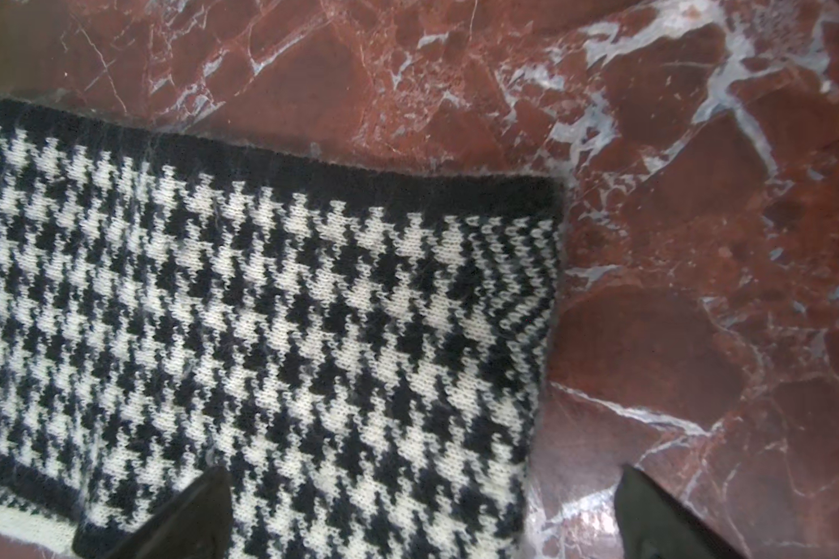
[request] What side-to-side motion aligns the claw with the houndstooth strip located at (162, 306)? (Unit: inches)
[reply] 5.2 inches to the left
[request] how far forward along the gripper's axis is the houndstooth strip located at (162, 306) relative to the finger tips
(Unit: inches)
[reply] Approx. 4.0 inches
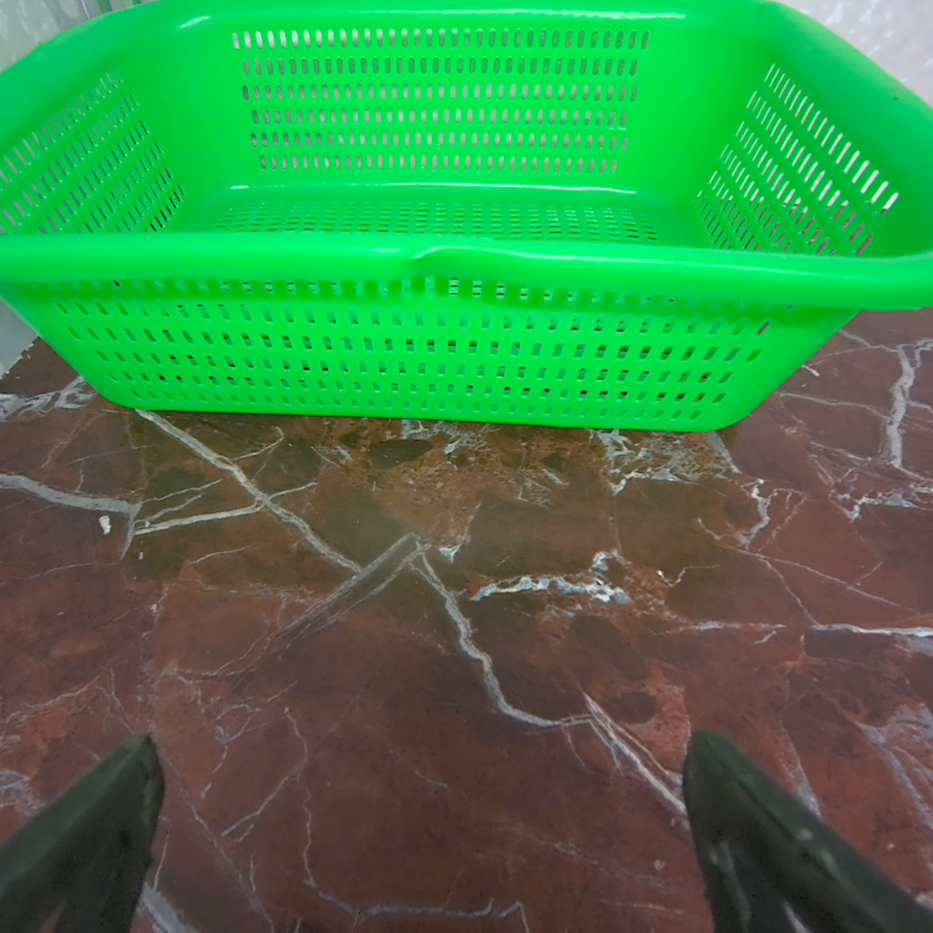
[request] What side-to-side motion aligns the claw with the green basket located at (565, 218)? (Unit: inches)
[reply] 3.6 inches to the right
[request] how far forward along the gripper's axis is the green basket located at (565, 218) relative to the finger tips
(Unit: inches)
[reply] Approx. 11.5 inches
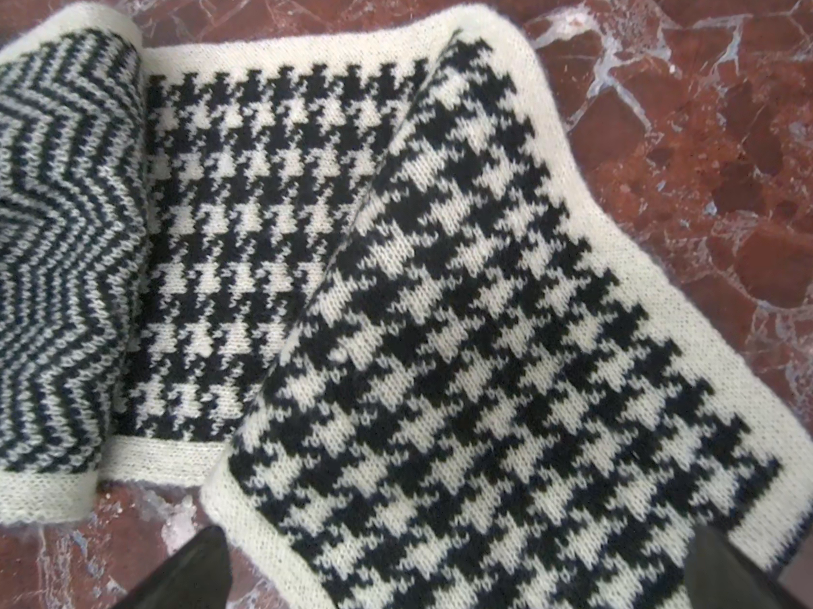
[request] What side-to-side motion aligns the claw with the knit located at (274, 271)? (Unit: inches)
[reply] 3.4 inches to the left
[request] how far forward along the gripper's axis is the knit located at (274, 271) relative to the finger tips
(Unit: inches)
[reply] Approx. 5.1 inches
